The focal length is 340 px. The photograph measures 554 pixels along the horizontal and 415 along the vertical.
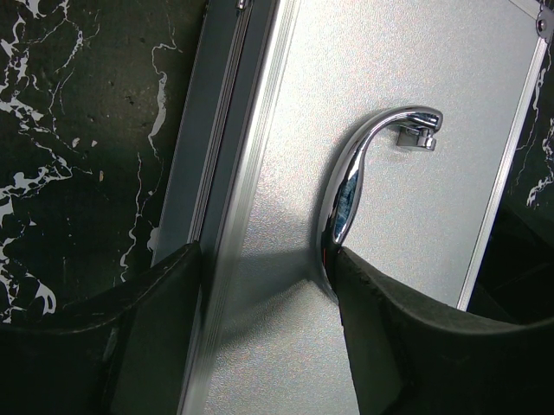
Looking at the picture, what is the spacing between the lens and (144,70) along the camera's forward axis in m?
0.247

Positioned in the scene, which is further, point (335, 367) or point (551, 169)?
point (551, 169)

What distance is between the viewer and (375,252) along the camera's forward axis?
159mm

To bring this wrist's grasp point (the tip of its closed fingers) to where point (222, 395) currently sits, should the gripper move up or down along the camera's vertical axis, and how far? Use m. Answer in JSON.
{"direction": "down", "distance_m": 0.057}

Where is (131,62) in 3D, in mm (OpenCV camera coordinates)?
(-101, -106, 243)

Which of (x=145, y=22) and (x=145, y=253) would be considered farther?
(x=145, y=253)

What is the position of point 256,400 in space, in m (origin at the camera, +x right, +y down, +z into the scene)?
(-0.006, 0.083, 0.146)

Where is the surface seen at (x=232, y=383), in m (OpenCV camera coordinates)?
(-0.016, 0.072, 0.139)

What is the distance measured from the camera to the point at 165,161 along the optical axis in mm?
265

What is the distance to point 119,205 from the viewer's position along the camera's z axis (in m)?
0.258

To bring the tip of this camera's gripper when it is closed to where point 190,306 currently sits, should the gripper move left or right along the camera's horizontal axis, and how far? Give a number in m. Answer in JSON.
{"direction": "left", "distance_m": 0.028}

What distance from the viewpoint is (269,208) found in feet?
0.426

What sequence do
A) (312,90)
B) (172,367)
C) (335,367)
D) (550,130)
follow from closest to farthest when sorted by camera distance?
(172,367) < (312,90) < (335,367) < (550,130)

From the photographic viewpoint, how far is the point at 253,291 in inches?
5.28

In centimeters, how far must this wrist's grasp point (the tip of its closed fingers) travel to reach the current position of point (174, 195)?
7.9

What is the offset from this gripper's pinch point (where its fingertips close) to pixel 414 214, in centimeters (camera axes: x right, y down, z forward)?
(7.2, -1.6, 1.5)

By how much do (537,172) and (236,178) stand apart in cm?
51.5

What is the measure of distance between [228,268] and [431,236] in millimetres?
108

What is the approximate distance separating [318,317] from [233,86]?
0.342 feet

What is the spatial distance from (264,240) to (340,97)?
2.51 inches

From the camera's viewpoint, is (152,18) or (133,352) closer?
(133,352)

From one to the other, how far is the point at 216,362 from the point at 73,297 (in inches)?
6.99

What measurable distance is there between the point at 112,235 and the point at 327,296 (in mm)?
183

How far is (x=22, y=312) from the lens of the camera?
244 mm

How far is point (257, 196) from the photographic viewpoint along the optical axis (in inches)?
4.98

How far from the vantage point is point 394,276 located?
0.548 feet

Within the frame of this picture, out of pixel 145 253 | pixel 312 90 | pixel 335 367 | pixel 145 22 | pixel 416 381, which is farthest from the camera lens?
pixel 145 253
